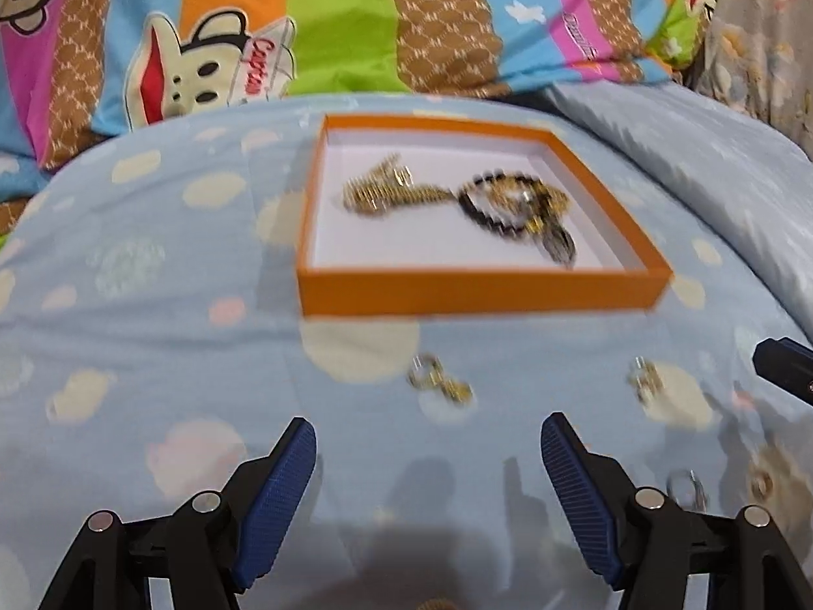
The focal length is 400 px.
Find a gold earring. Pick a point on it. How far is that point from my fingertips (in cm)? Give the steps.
Where the fingertips would meet: at (424, 417), depth ≈ 13.1 cm
Gold earring: at (440, 381), depth ≈ 17.4 cm
Forward = object depth - fingertip depth = 17.4 - 13.1 = 4.3 cm
Right of the fingertips ≈ 0.7 cm
Down from the fingertips ≈ -0.5 cm
Total distance = sqrt(forward^2 + right^2 + down^2) = sqrt(4.3^2 + 0.7^2 + (-0.5)^2) = 4.4 cm
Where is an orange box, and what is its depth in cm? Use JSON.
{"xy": [478, 289], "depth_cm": 18.7}
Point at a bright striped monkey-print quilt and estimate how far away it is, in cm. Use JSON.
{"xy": [230, 8], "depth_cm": 33.1}
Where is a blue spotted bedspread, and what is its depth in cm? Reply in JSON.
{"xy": [165, 347], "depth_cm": 16.5}
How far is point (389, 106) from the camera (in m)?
0.40
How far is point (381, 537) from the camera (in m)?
0.13
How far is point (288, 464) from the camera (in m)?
0.09
